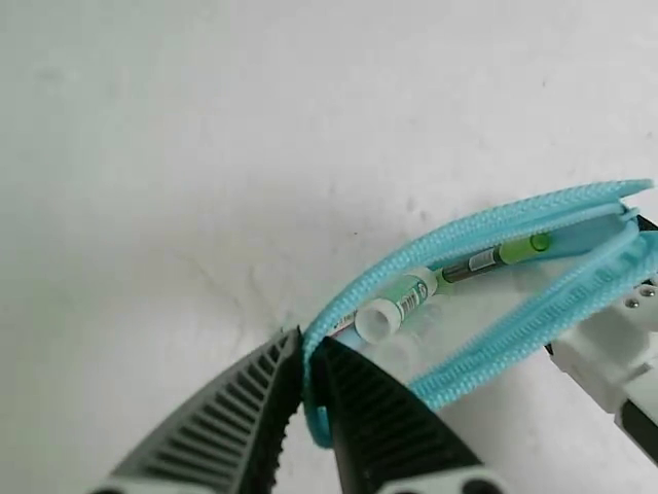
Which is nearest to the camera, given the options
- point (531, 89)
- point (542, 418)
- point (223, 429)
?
point (223, 429)

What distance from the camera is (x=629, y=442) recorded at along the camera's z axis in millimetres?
282

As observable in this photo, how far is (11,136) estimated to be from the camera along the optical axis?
36.1 cm

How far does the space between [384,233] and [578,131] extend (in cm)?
15.7

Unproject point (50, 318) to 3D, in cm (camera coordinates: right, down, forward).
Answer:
(-19.4, 4.8, 32.5)

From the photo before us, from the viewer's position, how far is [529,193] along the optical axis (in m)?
0.32

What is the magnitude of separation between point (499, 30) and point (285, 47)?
16.4 centimetres

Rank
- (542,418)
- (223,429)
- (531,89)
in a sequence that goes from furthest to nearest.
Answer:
1. (531,89)
2. (542,418)
3. (223,429)

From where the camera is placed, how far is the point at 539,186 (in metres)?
0.33

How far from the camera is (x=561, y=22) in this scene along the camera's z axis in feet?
1.15

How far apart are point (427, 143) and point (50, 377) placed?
0.31 meters

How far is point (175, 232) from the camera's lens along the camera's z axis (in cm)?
33.4

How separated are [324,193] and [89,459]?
234mm

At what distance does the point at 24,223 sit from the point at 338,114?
0.807ft

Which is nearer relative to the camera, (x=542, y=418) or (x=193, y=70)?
(x=542, y=418)

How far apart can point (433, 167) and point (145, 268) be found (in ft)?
0.71

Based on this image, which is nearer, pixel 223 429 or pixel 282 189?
pixel 223 429

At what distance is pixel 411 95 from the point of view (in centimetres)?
34.7

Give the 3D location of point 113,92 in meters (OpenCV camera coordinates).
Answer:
(-0.168, -0.122, 0.364)

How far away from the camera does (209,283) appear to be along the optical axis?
323 mm

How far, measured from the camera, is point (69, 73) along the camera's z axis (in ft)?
1.22

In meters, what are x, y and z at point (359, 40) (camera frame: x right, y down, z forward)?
(0.024, -0.161, 0.360)
